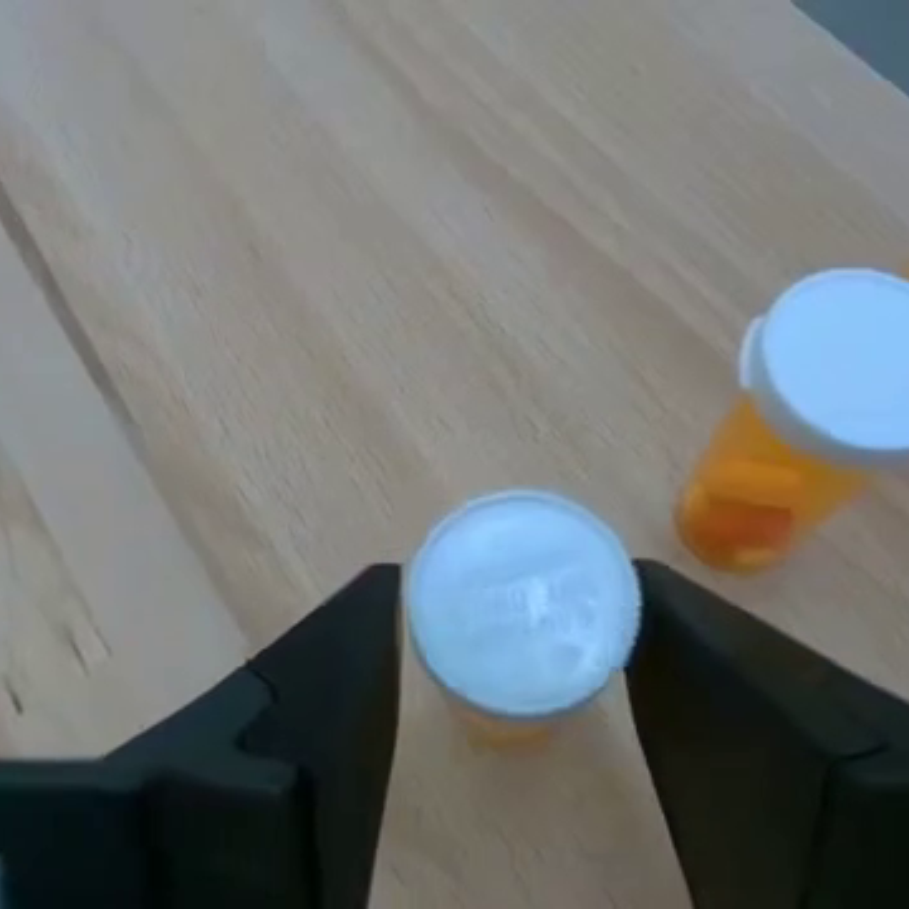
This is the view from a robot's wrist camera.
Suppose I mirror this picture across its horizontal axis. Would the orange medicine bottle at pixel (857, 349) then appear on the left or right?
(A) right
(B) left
A
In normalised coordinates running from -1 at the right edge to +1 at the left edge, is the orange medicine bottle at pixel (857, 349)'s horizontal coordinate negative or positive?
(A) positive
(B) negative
B
